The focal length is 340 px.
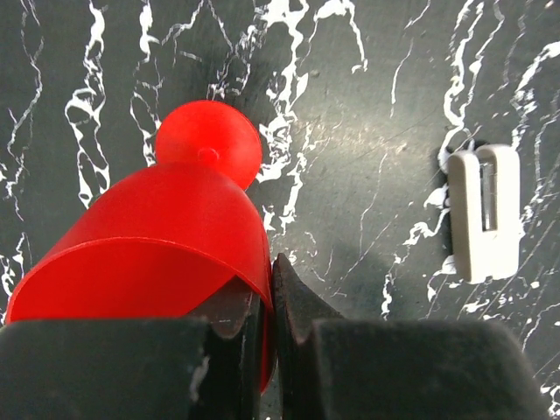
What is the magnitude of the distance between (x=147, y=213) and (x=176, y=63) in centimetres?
16.9

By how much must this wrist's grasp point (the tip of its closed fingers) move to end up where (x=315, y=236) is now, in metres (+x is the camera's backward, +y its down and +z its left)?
(-0.130, 0.001, -0.036)

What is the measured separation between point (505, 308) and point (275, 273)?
281 mm

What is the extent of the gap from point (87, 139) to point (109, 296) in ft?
0.50

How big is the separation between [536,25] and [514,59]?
2.4cm

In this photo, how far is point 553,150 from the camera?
261mm

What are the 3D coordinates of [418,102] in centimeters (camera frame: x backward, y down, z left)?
(-25.0, -8.0, -10.6)

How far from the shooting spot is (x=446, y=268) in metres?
0.29

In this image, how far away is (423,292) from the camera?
0.29 meters

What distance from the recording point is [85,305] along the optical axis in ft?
0.47

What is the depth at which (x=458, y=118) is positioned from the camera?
0.25 m

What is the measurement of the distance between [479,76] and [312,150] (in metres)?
0.13

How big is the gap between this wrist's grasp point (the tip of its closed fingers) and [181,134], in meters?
0.11

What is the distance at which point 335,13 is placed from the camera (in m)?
0.23

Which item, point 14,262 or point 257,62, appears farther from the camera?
point 14,262

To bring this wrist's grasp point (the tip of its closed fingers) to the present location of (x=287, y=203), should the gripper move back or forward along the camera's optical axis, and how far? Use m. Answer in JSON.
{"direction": "forward", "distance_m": 0.122}

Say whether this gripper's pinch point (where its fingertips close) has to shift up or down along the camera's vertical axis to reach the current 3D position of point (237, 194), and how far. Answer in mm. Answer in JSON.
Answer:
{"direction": "up", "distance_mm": 27}

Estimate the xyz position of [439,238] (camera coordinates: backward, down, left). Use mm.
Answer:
(-280, 21, -136)

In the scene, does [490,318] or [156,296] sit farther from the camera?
[490,318]

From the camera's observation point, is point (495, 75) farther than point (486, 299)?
No

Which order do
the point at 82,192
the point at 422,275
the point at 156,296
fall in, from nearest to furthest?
the point at 156,296, the point at 82,192, the point at 422,275

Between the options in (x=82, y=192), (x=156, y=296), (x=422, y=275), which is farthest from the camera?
(x=422, y=275)

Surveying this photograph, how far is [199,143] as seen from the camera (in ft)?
0.71

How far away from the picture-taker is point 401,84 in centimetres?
24.6

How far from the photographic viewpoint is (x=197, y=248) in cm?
10.4

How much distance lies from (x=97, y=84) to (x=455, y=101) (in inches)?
10.27

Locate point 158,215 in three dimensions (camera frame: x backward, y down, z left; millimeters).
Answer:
(-112, 1, 38)
